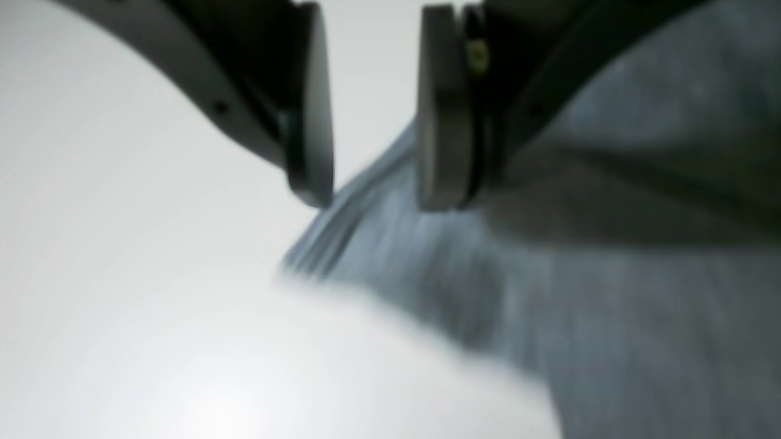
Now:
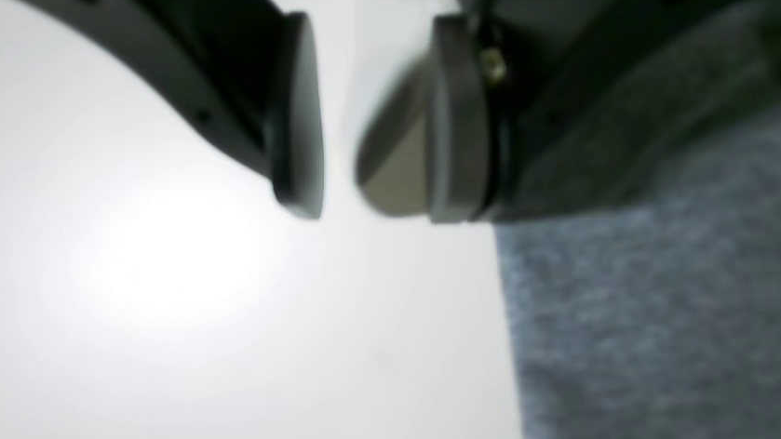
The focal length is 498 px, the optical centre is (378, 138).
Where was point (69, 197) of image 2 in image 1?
out of view
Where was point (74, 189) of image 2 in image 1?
out of view
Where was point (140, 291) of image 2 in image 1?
out of view
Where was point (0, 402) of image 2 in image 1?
out of view
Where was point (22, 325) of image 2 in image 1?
out of view
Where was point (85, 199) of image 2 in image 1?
out of view
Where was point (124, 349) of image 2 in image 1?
out of view
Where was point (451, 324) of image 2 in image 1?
out of view
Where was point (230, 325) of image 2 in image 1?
out of view
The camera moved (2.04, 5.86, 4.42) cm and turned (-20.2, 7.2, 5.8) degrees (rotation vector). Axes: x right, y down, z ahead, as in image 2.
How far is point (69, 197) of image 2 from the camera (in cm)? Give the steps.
Match in image 1: out of view, so can't triangulate
Estimated depth ≈ 15.3 cm
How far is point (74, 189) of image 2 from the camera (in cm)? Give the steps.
Match in image 1: out of view, so can't triangulate
Estimated depth ≈ 15.4 cm
